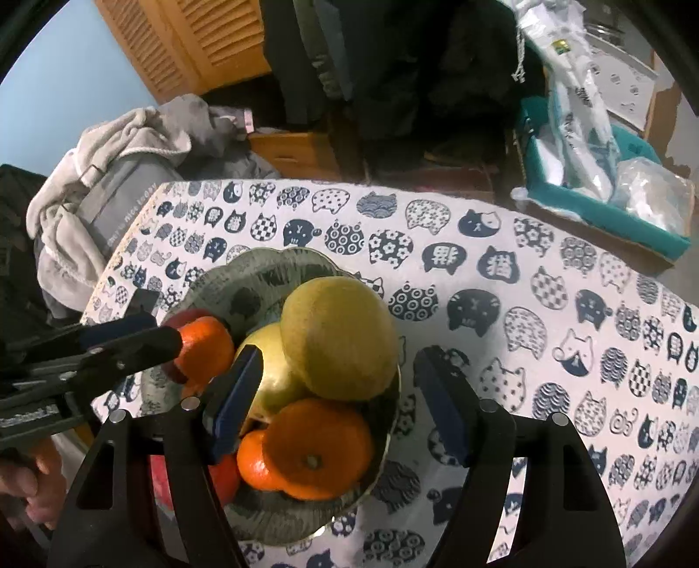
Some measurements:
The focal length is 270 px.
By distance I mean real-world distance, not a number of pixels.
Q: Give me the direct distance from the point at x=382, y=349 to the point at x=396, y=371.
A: The distance is about 2.1cm.
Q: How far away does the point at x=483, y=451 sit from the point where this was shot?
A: Estimated at 5.2cm.
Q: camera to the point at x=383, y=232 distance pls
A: About 24.8cm.
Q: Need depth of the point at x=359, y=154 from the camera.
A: I'd say 73.7cm.
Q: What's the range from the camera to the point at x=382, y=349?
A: Approximately 12.5cm.
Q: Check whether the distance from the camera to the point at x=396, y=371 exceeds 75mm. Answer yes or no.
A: yes
